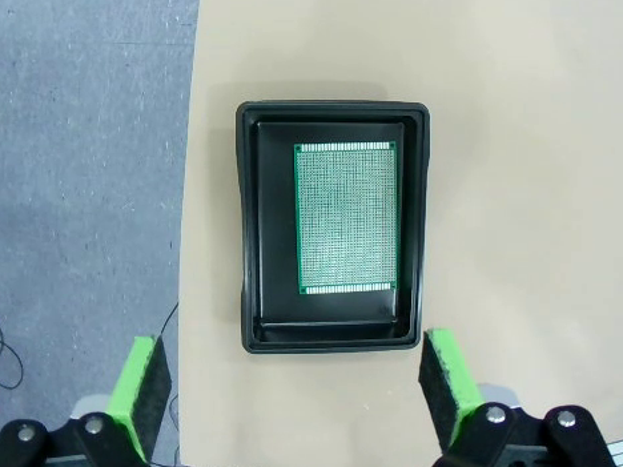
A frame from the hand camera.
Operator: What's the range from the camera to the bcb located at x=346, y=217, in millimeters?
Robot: 371 millimeters
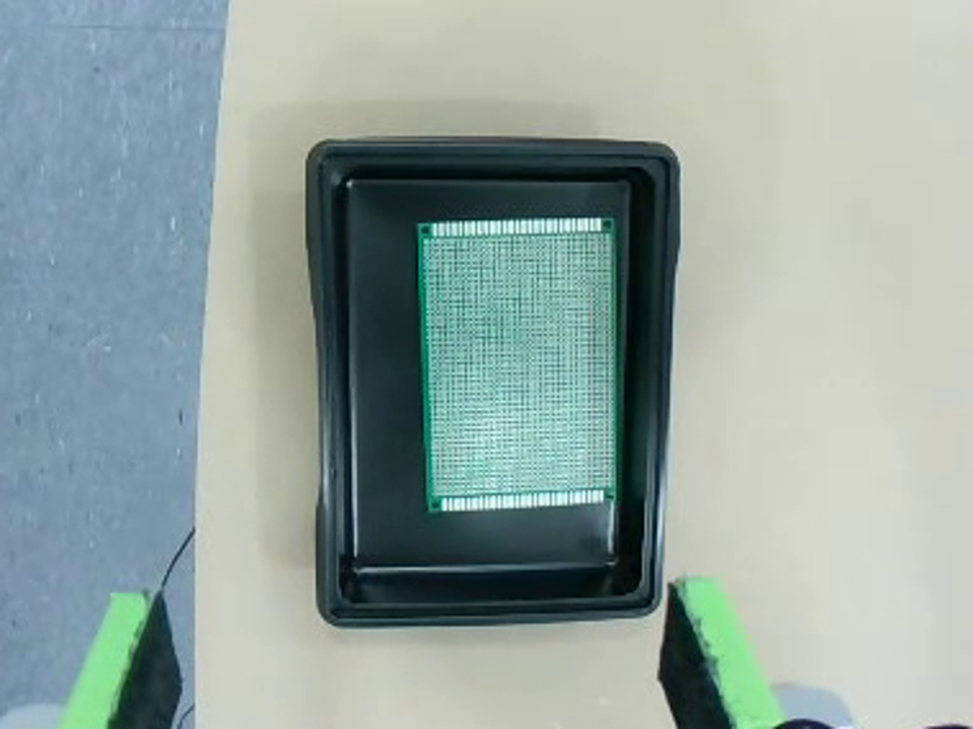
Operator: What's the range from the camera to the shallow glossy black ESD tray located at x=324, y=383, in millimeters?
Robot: 338 millimeters
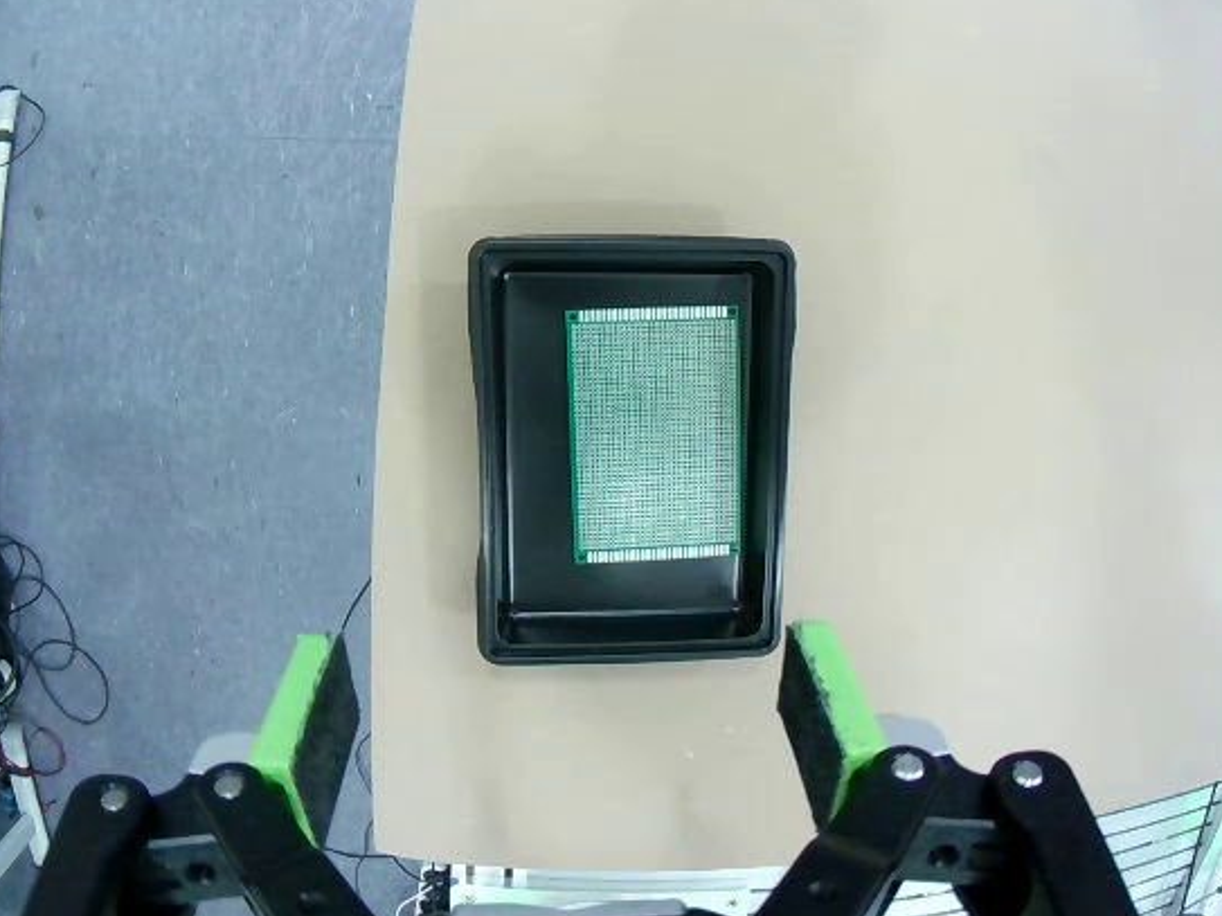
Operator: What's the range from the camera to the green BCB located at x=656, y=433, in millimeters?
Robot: 371 millimeters
